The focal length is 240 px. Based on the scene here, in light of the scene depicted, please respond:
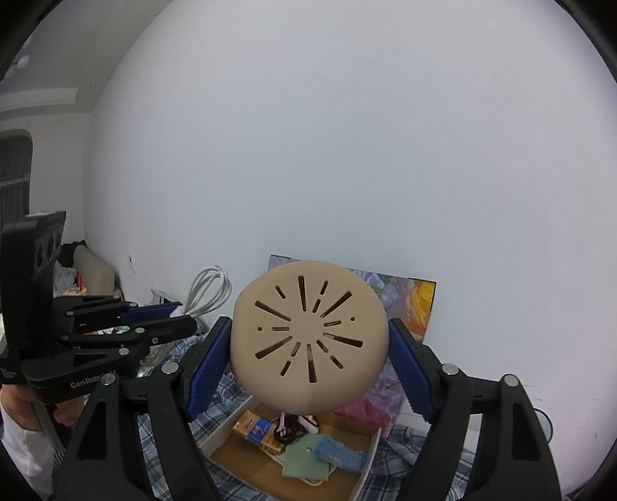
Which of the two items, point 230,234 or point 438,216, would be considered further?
point 230,234

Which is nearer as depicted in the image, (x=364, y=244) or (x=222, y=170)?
(x=364, y=244)

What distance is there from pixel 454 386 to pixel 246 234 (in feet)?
1.527

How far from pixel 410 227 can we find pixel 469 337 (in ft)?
0.687

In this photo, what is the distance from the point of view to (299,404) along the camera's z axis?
0.085 metres

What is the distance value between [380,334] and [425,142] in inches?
12.44

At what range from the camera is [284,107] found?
0.389m

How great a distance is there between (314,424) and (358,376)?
0.334 meters

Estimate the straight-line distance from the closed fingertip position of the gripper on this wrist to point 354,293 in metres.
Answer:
0.032

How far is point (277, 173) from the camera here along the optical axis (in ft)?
1.379

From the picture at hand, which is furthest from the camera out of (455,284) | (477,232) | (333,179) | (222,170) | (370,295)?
(222,170)

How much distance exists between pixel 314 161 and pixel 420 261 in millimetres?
236

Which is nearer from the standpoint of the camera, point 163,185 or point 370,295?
point 370,295

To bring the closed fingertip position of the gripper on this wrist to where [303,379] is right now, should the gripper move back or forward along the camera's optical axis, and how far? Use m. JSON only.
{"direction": "back", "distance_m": 0.039}

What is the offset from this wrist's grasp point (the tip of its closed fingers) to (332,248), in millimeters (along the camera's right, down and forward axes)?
(39, -52, 264)

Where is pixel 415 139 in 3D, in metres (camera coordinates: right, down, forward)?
(0.163, -0.178, 0.299)

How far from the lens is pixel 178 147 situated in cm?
56.2

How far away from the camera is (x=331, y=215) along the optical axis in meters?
0.385

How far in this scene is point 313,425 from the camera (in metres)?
0.326

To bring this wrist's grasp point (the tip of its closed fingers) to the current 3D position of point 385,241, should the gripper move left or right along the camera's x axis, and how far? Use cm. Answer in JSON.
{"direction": "right", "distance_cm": 11.8}

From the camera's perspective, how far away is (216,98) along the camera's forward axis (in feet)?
1.534

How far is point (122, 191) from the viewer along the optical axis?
2.724 ft

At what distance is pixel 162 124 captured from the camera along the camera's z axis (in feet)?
1.967

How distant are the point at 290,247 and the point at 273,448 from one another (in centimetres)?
35.3

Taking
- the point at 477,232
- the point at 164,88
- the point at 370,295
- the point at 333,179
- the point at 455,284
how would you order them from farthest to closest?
1. the point at 164,88
2. the point at 333,179
3. the point at 455,284
4. the point at 477,232
5. the point at 370,295

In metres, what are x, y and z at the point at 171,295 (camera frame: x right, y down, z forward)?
(-0.456, 0.125, 0.696)

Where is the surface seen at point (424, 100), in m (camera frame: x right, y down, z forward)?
(0.182, -0.246, 0.276)
